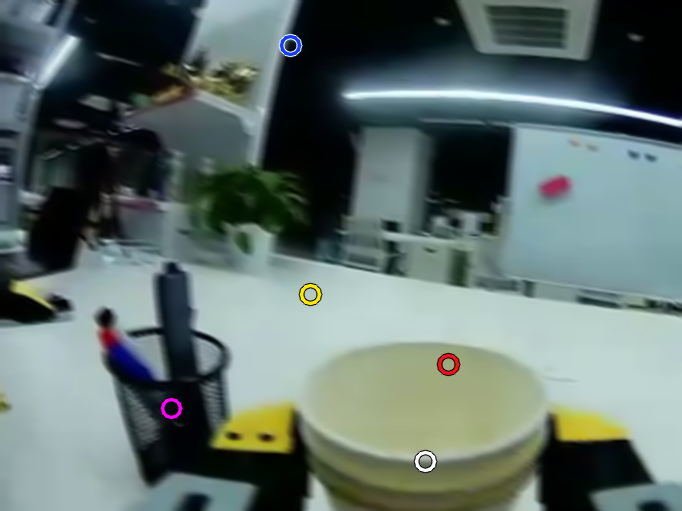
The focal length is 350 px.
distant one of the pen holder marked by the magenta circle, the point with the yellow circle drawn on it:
The point with the yellow circle drawn on it.
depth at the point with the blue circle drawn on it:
3335 mm.
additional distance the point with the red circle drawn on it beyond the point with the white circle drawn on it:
46 mm.
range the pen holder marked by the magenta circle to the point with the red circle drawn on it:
163 mm.
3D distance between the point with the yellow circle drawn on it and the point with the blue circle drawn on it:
3467 mm.
